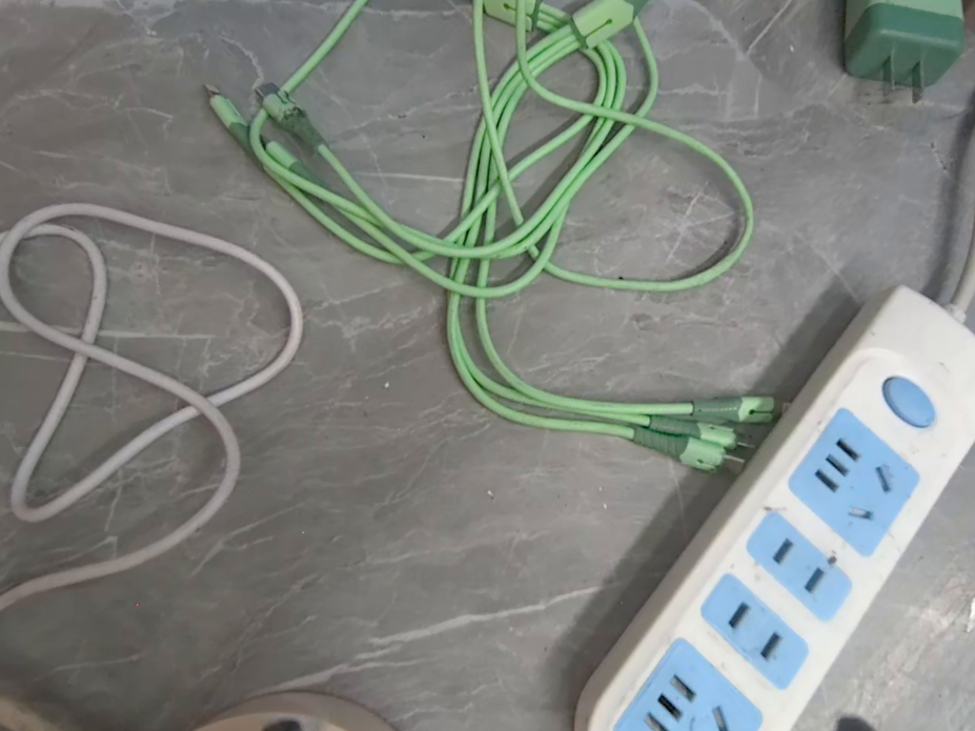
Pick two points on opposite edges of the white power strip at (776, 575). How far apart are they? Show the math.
Physical size ≈ 5.5 cm
Edge pixels: (703, 527), (855, 627)
Apparent size = √((855 − 703)² + (627 − 527)²) = 182 px
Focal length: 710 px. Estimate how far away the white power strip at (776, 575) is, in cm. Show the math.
Depth = focal length × physical size ÷ apparent size = 710 × 5.5 ÷ 182 = 21.5 cm
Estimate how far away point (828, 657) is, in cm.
22.0
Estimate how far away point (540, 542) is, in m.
0.248
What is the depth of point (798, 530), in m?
0.228
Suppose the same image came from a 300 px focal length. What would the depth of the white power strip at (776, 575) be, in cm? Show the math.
Depth = focal length × physical size ÷ apparent size = 300 × 5.5 ÷ 182 = 9.1 cm
